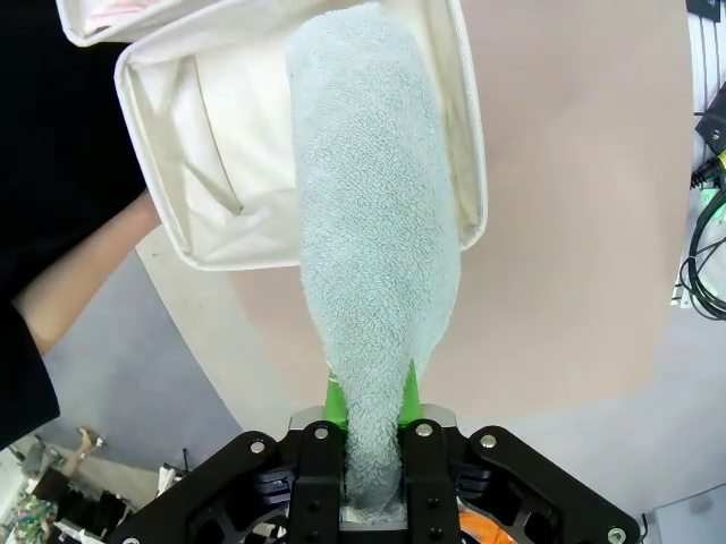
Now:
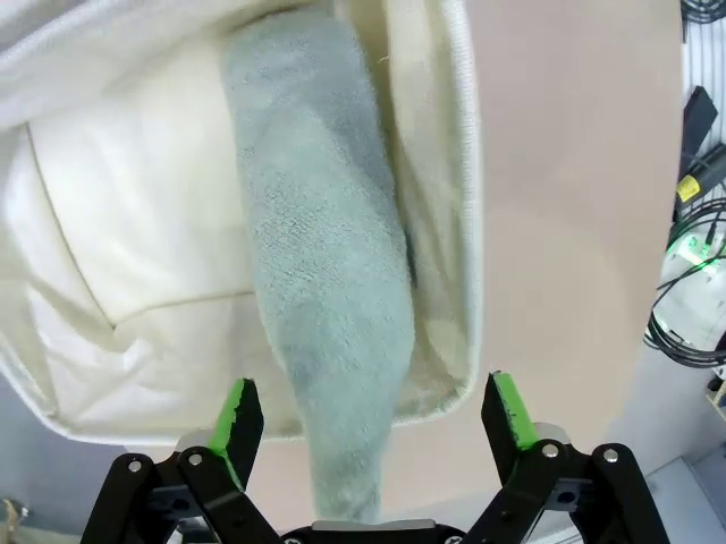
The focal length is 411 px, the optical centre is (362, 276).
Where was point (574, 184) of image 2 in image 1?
[595, 123]
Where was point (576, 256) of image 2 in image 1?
[603, 186]
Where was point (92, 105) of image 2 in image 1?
[244, 48]
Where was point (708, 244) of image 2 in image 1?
out of view
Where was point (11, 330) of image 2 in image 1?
[170, 188]
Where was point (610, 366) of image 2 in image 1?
[645, 303]
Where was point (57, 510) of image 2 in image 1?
[132, 443]
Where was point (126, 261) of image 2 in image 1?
[258, 157]
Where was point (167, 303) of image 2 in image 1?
[285, 190]
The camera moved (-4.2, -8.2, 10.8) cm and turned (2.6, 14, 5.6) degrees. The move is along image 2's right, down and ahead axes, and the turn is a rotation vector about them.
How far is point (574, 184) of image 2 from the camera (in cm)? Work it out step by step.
In image 1: (595, 123)
Lens distortion: too large to triangulate
Estimated depth ≈ 29.7 cm
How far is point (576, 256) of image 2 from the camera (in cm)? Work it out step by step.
In image 1: (603, 186)
Lens distortion: too large to triangulate
Estimated depth ≈ 33.5 cm
